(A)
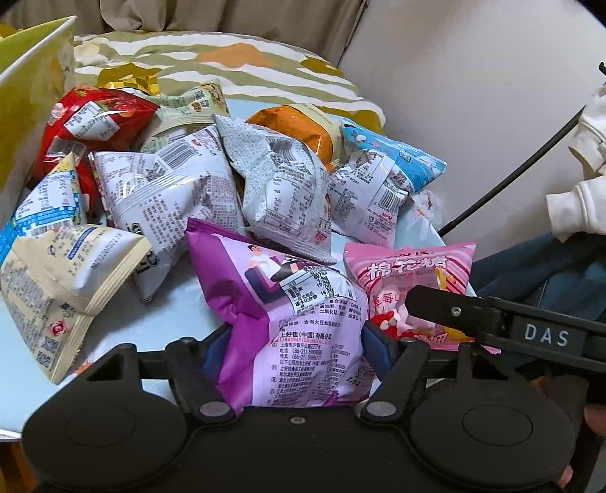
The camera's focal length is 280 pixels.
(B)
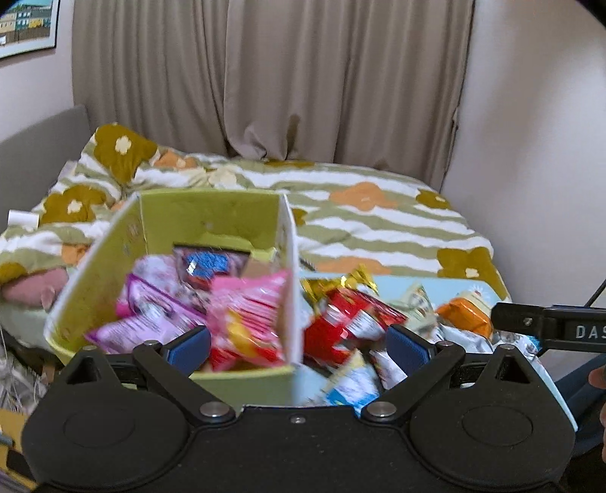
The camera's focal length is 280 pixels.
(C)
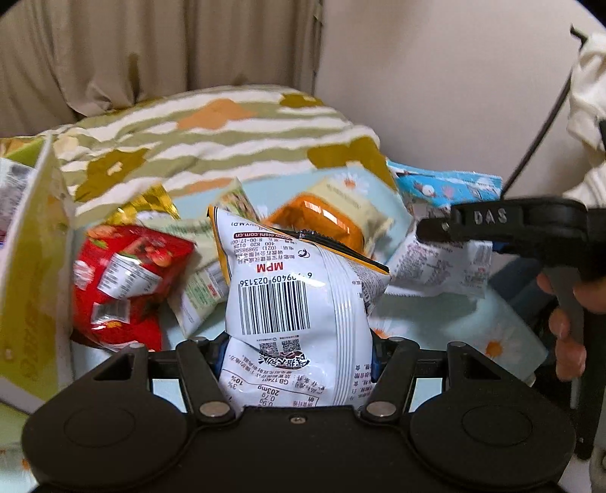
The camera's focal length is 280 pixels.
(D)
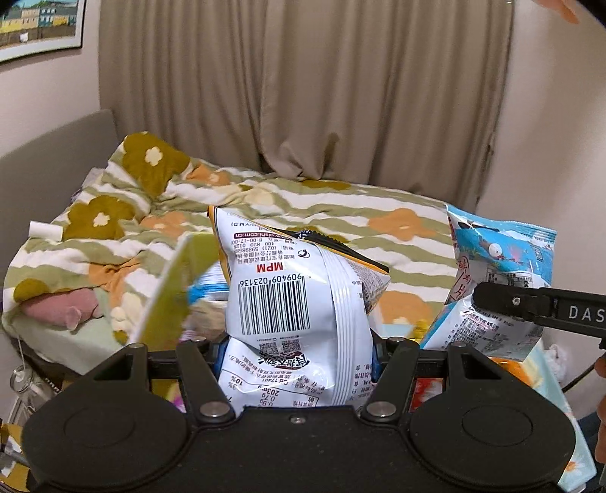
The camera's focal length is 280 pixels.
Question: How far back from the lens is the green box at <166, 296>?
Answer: 31.8 centimetres.

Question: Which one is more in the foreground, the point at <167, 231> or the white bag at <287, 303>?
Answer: The white bag at <287, 303>.

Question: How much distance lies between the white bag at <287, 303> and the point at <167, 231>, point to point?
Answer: 92.1 centimetres.

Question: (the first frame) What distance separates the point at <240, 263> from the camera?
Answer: 12.9 centimetres.

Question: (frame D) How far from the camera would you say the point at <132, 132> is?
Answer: 126.6 centimetres.

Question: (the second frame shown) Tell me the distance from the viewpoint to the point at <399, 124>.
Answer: 132.5 centimetres.

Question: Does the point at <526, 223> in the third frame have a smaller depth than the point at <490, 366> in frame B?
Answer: No.

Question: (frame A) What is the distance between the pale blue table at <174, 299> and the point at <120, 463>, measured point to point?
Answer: 16.0 centimetres.

